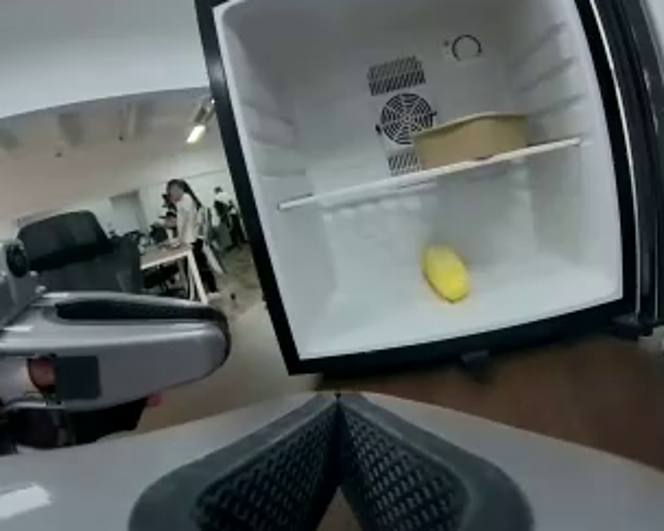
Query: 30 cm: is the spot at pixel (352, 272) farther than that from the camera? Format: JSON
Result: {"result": true}
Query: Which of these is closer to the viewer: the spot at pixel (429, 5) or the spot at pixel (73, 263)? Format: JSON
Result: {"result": "spot at pixel (429, 5)"}
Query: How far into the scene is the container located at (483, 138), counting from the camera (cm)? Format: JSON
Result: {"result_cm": 32}
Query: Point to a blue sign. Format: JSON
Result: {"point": null}
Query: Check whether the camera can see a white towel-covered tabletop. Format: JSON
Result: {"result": false}
